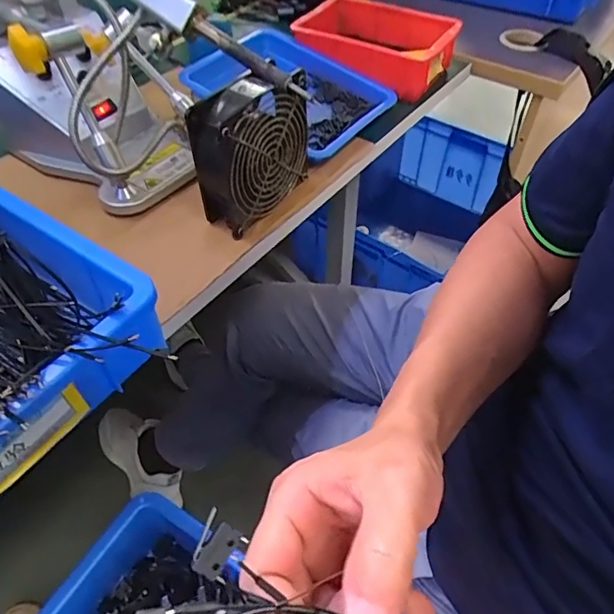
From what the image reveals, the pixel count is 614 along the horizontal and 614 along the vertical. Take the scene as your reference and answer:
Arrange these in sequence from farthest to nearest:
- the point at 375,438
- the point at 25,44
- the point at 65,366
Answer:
1. the point at 25,44
2. the point at 65,366
3. the point at 375,438

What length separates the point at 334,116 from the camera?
1.953 feet

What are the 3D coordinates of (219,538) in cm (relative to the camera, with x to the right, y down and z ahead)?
(-3.3, 8.8, 19.2)

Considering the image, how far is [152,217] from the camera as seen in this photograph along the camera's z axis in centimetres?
50.2

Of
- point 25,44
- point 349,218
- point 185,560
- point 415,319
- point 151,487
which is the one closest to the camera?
point 25,44

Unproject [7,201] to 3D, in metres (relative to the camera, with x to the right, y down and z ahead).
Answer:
(-0.232, -0.082, 0.390)

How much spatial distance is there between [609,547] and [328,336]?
15.62 inches

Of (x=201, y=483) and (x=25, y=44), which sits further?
(x=201, y=483)

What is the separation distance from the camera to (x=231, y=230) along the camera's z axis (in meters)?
0.483

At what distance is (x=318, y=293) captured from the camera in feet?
2.231

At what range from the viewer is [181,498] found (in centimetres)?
96.2

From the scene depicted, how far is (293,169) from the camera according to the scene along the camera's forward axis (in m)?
0.496

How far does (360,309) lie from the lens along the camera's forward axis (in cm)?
63.1

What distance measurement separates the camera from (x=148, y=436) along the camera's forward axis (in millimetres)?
973

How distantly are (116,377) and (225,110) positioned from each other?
0.229 m

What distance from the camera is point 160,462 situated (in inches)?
36.60

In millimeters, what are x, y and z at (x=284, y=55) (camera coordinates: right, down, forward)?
(-31, -354, 707)

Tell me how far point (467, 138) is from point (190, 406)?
97.0 centimetres

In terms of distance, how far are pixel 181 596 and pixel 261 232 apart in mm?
343

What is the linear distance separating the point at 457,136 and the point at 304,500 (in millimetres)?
1279

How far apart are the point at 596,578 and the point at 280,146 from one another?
41.8 centimetres

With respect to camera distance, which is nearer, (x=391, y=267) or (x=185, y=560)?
(x=185, y=560)

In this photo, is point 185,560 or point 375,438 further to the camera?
point 185,560
